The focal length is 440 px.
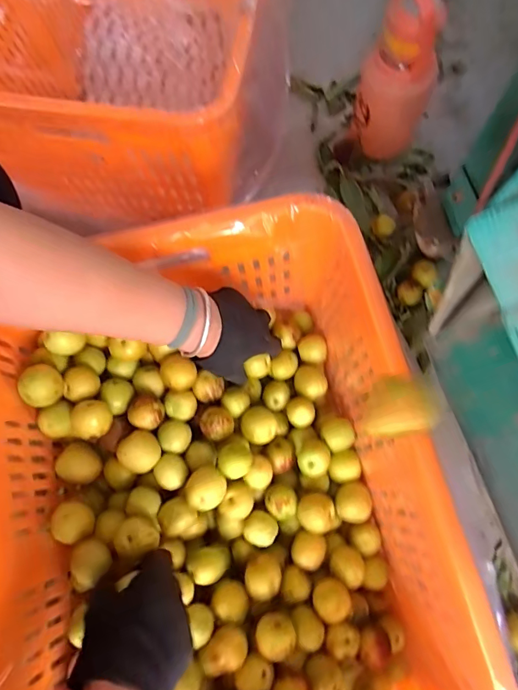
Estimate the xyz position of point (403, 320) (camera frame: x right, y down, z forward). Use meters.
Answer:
(0.206, -0.034, 0.627)

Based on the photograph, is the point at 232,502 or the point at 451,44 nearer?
the point at 232,502

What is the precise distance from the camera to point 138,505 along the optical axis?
17.27 inches

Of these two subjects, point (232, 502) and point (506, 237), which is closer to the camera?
point (506, 237)

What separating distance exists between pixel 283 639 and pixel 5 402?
1.128 feet

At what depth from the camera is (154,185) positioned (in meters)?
0.593

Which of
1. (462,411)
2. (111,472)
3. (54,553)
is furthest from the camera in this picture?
(111,472)

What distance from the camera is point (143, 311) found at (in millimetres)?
344

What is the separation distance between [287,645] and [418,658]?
13.4 cm

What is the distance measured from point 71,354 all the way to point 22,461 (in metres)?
0.113

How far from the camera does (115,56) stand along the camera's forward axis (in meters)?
0.758

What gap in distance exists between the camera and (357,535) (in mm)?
475

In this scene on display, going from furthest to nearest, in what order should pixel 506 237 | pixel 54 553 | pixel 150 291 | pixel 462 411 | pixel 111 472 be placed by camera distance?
pixel 111 472, pixel 54 553, pixel 150 291, pixel 462 411, pixel 506 237

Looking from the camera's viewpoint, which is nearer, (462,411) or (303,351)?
(462,411)

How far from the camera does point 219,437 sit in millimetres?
475

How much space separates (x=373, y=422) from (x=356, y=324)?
0.230 metres

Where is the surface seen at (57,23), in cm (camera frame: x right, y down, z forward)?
(-28.9, -46.1, 65.0)

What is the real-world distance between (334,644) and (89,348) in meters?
0.397

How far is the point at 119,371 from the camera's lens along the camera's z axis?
493 mm

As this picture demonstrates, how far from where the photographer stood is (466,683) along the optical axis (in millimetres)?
358

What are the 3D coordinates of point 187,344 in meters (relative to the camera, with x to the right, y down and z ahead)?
(-0.063, 0.000, 0.385)

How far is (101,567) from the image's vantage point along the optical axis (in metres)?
0.404

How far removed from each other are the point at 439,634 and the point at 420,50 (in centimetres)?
65.8
